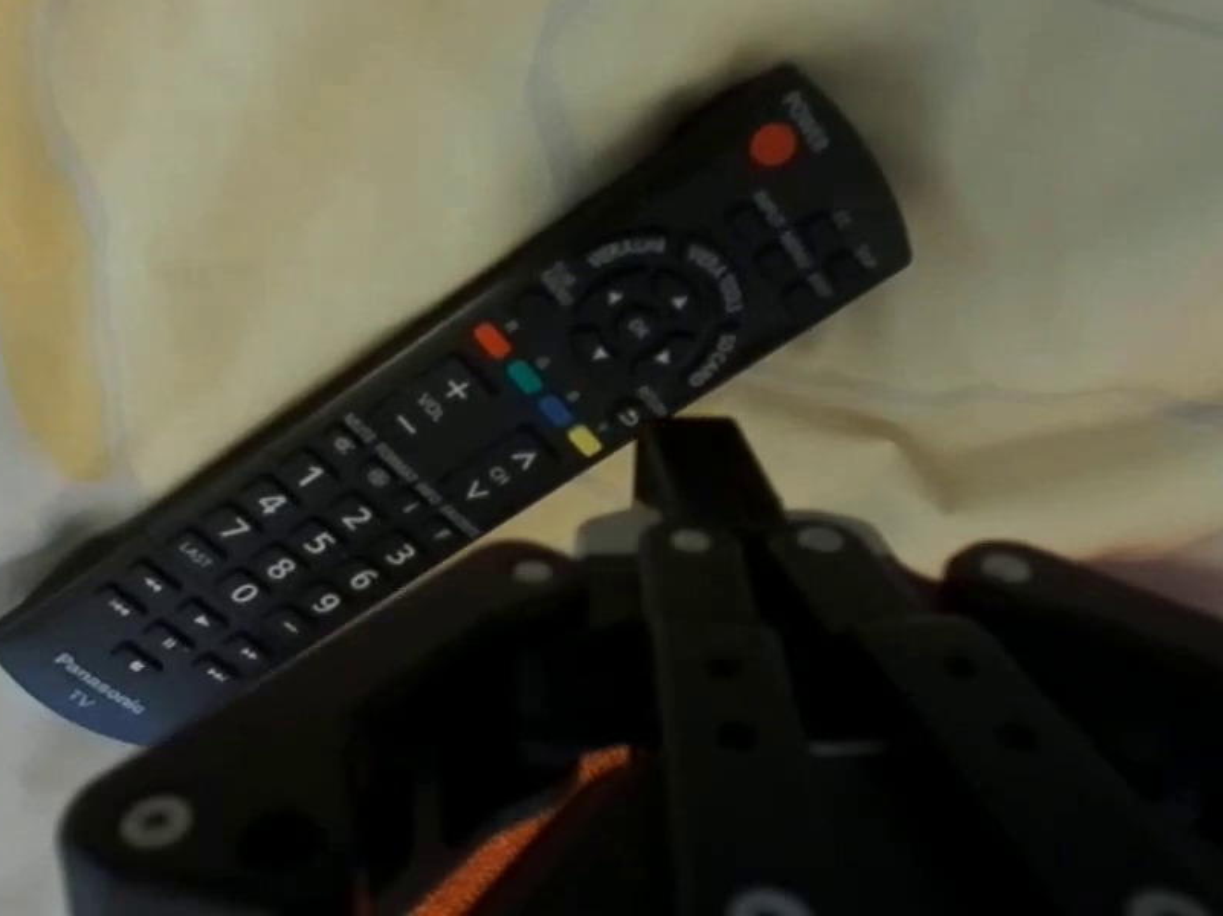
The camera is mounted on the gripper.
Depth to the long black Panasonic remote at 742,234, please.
The depth is 0.205 meters.
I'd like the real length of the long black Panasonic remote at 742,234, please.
I'd say 0.210 meters.
